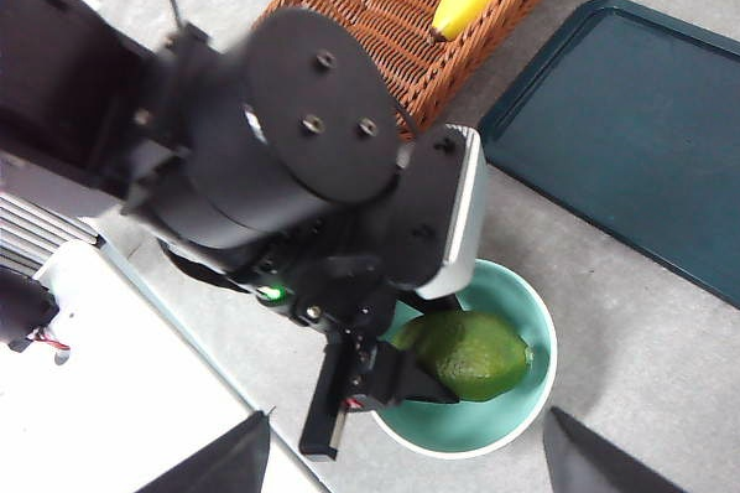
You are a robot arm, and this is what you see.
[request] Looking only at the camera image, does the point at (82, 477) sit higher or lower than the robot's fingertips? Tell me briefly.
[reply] In the camera image, the point at (82, 477) appears lower than the robot's fingertips.
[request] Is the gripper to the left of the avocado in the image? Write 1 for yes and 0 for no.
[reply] 1
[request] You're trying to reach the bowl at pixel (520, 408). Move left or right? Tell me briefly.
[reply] Right, that's it.
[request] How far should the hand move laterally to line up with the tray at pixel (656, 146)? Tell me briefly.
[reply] Roughly 17.2 centimetres to the right for the tray.
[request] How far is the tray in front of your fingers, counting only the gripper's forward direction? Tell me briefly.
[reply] Estimated 29.1 centimetres.
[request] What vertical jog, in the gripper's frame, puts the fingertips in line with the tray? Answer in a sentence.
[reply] You need 2.6 centimetres up.
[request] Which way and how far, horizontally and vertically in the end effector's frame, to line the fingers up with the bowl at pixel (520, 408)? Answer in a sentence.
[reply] Move the gripper 6.6 centimetres to the right and 10.7 centimetres down.
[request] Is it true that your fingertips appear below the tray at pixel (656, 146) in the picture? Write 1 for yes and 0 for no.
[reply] 1.
